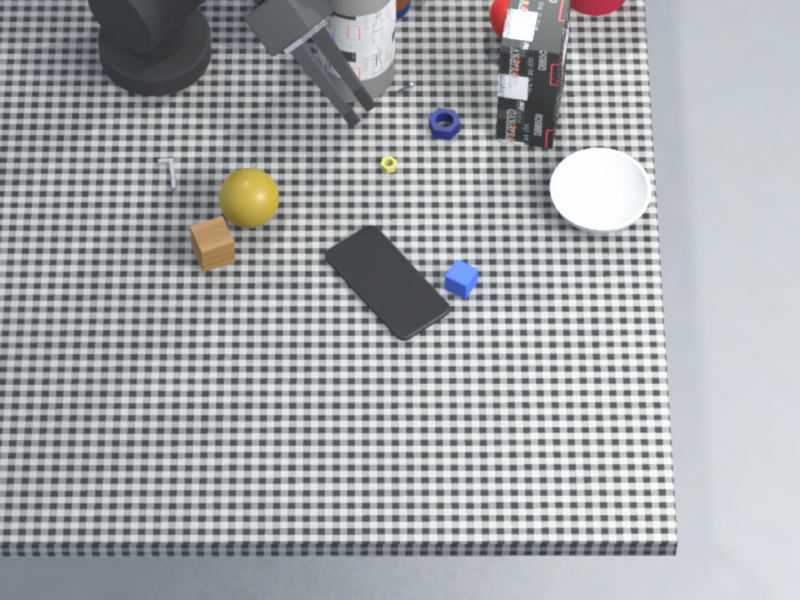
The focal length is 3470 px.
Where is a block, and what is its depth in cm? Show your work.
Position in the image: (212, 244)
Edge pixels: (205, 221), (220, 266)
Apparent size = √((220 − 205)² + (266 − 221)²) = 47 px
Physical size ≈ 5.2 cm
Distance = focal length × physical size / apparent size = 3470 × 5.2 / 47 = 383.9 cm
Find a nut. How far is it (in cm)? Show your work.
Position in the image: (444, 117)
Edge pixels: (428, 121), (459, 126)
Apparent size = √((459 − 428)² + (126 − 121)²) = 31 px
Physical size ≈ 3.5 cm
Distance = focal length × physical size / apparent size = 3470 × 3.5 / 31 = 391.8 cm
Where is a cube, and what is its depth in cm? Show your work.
Position in the image: (461, 279)
Edge pixels: (453, 293), (468, 265)
Apparent size = √((468 − 453)² + (293 − 265)²) = 32 px
Physical size ≈ 3.5 cm
Distance = focal length × physical size / apparent size = 3470 × 3.5 / 32 = 379.5 cm
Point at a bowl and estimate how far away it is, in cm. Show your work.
Position in the image: (600, 190)
Edge pixels: (551, 190), (650, 190)
Apparent size = 650 − 551 = 99 px
Physical size ≈ 11.1 cm
Distance = focal length × physical size / apparent size = 3470 × 11.1 / 99 = 389.1 cm
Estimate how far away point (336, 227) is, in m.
3.880
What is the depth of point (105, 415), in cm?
373.6
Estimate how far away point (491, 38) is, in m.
4.034
